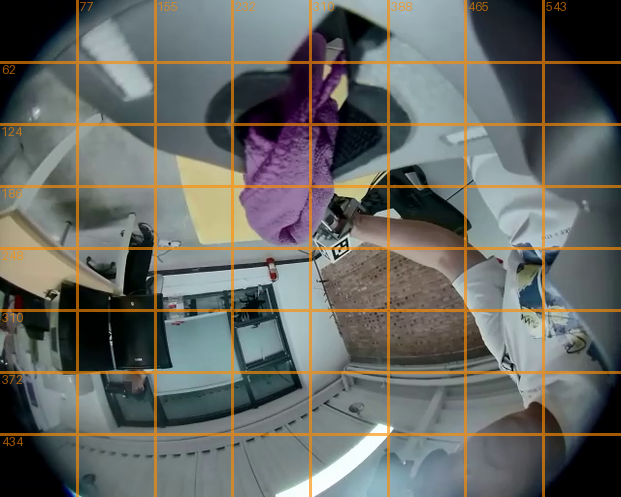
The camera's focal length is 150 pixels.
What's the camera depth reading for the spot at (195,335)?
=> 6.1ft.
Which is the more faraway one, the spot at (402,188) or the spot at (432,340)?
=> The spot at (432,340).
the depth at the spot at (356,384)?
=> 7.0ft.
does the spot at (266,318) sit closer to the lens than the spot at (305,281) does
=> Yes.
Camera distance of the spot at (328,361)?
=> 7.9ft.
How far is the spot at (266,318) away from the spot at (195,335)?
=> 4.1ft.
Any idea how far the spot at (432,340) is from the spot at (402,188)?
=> 6.5ft.
